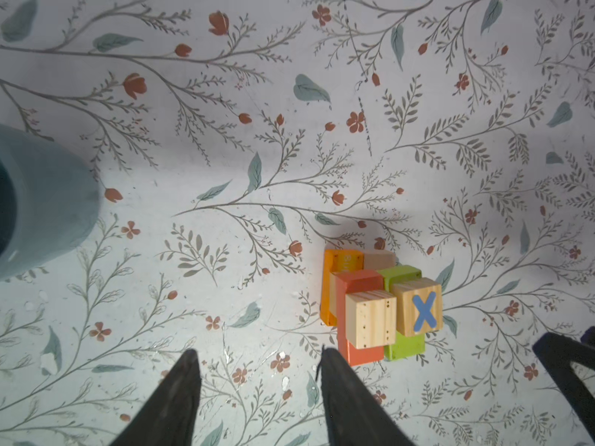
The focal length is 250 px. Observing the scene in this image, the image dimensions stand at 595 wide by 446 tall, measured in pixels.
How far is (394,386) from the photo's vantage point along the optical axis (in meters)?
0.258

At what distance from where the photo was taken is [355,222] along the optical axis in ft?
0.746

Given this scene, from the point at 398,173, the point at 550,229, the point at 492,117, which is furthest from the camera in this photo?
the point at 550,229

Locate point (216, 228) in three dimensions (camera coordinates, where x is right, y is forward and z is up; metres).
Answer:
(-0.065, 0.191, -0.004)

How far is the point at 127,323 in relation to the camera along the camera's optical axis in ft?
0.582

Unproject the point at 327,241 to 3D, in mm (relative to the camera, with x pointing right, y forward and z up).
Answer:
(24, 221, -15)

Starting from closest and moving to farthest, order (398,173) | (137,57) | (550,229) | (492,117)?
(137,57)
(398,173)
(492,117)
(550,229)

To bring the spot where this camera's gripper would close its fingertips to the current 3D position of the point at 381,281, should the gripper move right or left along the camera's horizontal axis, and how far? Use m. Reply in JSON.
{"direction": "right", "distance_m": 0.072}

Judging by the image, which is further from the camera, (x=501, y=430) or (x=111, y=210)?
(x=501, y=430)

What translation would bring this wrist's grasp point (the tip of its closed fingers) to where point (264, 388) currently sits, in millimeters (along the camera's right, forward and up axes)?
(-16, 124, -84)

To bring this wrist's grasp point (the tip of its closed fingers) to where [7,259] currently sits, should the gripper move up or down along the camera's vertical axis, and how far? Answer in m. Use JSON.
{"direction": "up", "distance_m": 0.035}

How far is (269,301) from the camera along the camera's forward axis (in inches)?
8.29

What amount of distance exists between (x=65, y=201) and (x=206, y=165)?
3.54 inches

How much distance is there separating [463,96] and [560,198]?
0.150 metres

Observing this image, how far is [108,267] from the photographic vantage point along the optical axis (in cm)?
16.9

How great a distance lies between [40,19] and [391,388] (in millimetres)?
394

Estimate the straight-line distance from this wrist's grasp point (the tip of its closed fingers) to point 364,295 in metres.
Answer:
0.101

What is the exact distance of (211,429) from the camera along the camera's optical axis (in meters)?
0.206

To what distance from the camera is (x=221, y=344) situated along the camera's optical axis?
0.662 ft

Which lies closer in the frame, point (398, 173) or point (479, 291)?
point (398, 173)

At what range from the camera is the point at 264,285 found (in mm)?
208

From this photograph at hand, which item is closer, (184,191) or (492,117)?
(184,191)

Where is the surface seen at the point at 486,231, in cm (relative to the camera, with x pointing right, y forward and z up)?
(18.0, 27.1, -0.7)

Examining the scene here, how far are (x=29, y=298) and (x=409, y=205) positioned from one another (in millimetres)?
310

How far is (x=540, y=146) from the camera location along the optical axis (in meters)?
0.279

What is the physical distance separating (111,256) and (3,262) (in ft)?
0.257

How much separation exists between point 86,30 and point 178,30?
0.060 m
